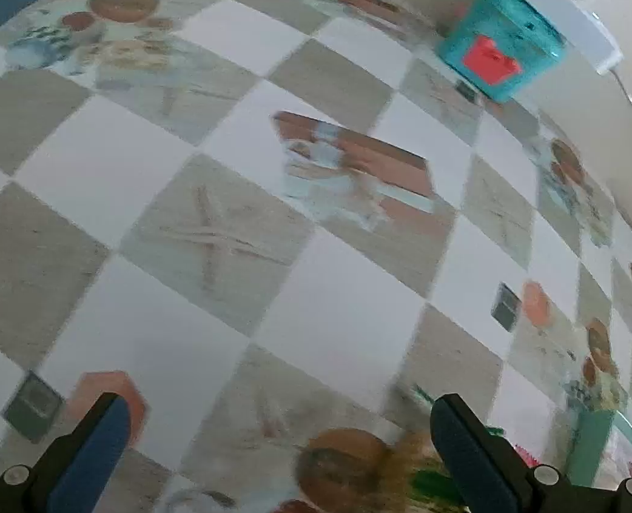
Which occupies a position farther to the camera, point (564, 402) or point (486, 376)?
point (564, 402)

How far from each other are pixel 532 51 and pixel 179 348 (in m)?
0.301

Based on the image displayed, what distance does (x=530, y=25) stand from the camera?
200 mm

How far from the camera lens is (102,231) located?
13.5 cm

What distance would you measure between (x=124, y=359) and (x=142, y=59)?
158 mm

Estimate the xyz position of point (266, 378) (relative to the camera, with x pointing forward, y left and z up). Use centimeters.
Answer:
(14.1, 1.9, -4.8)

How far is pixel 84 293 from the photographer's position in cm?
12.5

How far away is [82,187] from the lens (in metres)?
0.137

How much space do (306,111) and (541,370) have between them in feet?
0.692

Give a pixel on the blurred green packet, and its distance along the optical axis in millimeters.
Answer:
(420, 489), 143 millimeters

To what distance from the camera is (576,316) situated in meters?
0.231

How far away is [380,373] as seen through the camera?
0.160 m

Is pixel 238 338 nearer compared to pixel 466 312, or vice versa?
pixel 238 338

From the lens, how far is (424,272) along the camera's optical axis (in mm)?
186

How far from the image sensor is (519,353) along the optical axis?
196 mm

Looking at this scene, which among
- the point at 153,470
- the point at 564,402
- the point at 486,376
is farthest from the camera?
the point at 564,402

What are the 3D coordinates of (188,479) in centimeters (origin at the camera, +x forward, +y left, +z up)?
(11.7, 4.7, -8.4)

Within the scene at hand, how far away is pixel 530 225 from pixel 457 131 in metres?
0.084
